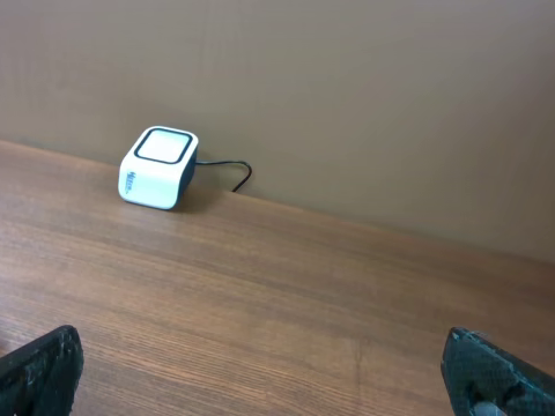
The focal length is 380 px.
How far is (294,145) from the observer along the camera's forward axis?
62.2cm

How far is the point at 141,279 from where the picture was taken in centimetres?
39.7

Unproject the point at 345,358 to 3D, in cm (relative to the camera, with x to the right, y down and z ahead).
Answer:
(6.3, 14.1, 35.3)

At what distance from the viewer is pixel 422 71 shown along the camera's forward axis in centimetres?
55.4

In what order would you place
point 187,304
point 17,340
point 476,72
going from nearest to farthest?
1. point 17,340
2. point 187,304
3. point 476,72

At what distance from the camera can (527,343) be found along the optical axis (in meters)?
0.429

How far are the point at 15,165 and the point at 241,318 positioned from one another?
46.8cm

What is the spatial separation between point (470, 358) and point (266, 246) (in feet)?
1.403

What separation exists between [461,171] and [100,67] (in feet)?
2.012

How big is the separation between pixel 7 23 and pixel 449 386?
2.562ft

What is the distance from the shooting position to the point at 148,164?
1.726 ft

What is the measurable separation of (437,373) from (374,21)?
1.499 feet

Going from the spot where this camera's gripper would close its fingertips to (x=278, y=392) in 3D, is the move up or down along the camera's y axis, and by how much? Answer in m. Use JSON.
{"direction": "down", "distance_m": 0.116}

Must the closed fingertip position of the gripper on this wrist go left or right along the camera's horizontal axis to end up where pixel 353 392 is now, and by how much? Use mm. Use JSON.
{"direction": "right", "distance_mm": 68}

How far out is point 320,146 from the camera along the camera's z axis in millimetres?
617

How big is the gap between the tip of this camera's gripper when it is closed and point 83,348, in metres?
0.273

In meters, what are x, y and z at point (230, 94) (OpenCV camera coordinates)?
(-0.076, -0.183, 0.600)

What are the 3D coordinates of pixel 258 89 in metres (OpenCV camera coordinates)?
(-0.031, -0.188, 0.592)

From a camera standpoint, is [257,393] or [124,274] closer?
[257,393]

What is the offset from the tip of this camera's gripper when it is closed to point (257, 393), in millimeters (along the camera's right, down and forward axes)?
(-12, 114, 205)

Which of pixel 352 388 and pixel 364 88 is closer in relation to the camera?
pixel 352 388

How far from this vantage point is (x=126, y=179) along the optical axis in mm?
526

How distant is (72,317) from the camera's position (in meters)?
0.330

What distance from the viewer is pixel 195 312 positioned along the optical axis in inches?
14.51

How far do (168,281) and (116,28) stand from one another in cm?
42.7

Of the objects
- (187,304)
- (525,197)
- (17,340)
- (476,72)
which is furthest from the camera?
(525,197)

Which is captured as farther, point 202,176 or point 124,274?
point 202,176
